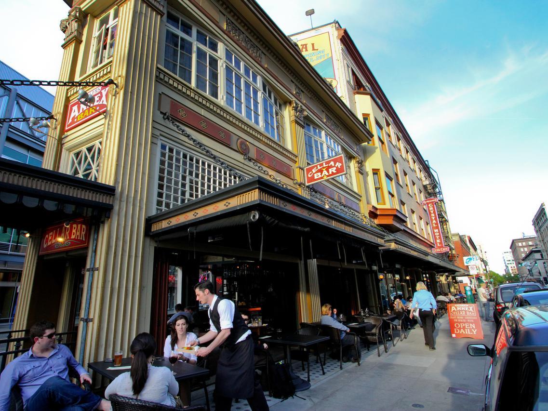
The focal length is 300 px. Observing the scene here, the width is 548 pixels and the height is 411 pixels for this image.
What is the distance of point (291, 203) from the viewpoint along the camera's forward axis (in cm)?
582

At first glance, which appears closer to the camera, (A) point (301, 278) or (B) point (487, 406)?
(B) point (487, 406)

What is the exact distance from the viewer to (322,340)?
5.74 meters

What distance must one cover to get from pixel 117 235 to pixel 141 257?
65 cm

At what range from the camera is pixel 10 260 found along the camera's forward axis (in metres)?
20.5

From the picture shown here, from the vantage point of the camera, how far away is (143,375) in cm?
250

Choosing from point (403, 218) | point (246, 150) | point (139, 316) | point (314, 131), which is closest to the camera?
point (139, 316)

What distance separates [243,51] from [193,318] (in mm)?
9280

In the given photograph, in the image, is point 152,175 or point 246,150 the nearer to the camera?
point 152,175

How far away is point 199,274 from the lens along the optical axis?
24.6ft

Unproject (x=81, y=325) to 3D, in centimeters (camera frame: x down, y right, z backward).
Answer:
(212, -341, -512)

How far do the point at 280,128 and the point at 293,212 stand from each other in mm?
7696

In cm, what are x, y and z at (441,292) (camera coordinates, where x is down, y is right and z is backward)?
(972, 1861, -3388)

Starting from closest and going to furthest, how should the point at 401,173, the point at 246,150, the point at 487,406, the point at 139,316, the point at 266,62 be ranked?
the point at 487,406, the point at 139,316, the point at 246,150, the point at 266,62, the point at 401,173

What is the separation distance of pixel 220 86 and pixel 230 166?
2.70 meters

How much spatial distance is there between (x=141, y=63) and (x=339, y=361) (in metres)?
8.78

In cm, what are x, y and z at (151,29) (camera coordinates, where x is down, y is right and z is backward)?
(-450, -313, -745)

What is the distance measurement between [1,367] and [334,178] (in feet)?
44.2

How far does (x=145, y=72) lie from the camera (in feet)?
22.8

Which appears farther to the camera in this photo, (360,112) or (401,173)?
(401,173)

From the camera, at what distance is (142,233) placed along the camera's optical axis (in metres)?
6.07

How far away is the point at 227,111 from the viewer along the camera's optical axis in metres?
9.15

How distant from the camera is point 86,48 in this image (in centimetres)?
827
